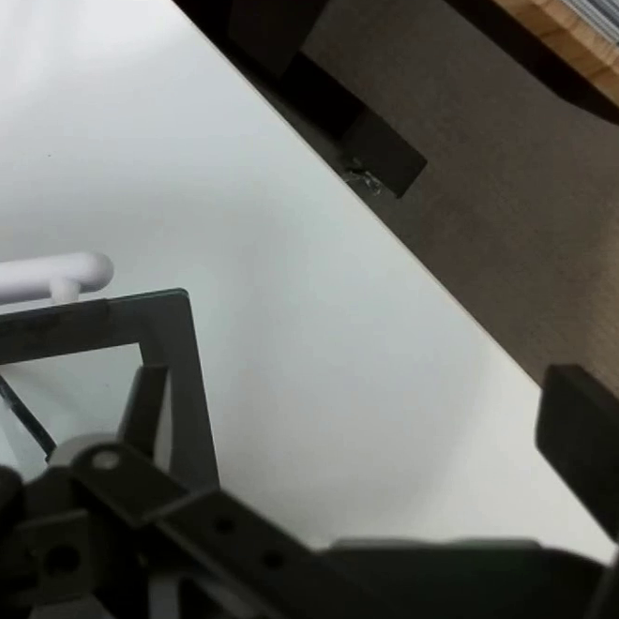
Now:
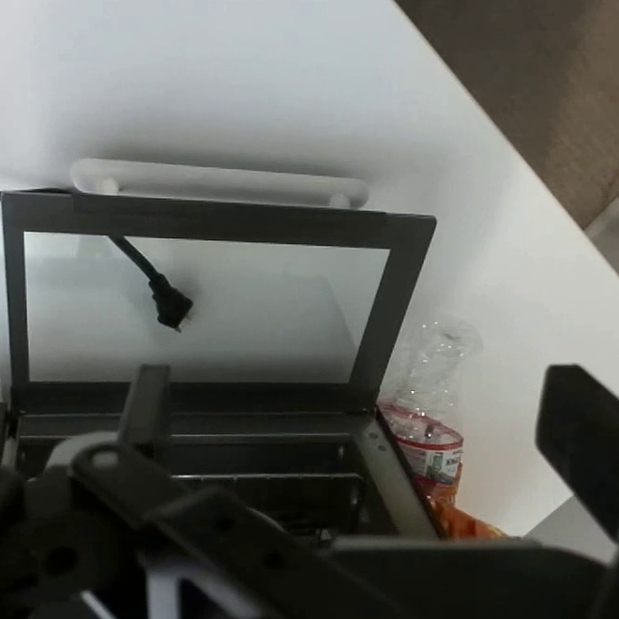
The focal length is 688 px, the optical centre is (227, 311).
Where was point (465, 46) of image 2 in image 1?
[482, 270]
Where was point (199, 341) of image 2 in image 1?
hidden
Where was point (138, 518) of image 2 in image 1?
on the gripper
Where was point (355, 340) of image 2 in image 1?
hidden
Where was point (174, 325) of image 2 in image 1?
hidden
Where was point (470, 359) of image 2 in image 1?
hidden
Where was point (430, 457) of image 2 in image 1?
out of view
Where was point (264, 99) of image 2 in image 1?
[190, 263]
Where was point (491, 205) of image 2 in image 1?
[461, 395]
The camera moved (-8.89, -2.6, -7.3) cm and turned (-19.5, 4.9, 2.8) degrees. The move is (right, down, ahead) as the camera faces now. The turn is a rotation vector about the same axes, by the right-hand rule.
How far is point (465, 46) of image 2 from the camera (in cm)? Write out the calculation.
In image 1: (482, 270)
Lens distortion: small
Without the rotation = (482, 270) rotated by (19.5, -4.9, -2.8) degrees = (427, 13)
Disparity in x = 427 − 465 = -38 px
Pixels from centre = 427 − 227 = 200 px
Depth = (focal length × move right − pixels from centre × move ahead) / disparity = (688 × (-8.89) − 200 × (-7.3)) / (-38) = (-6116.32 − (-1460)) / (-38) = -4656.32 / (-38) = 122.5 cm
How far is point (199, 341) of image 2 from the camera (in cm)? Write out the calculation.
In image 1: hidden, so can't triangulate
Depth by eye ≈ 53.7 cm
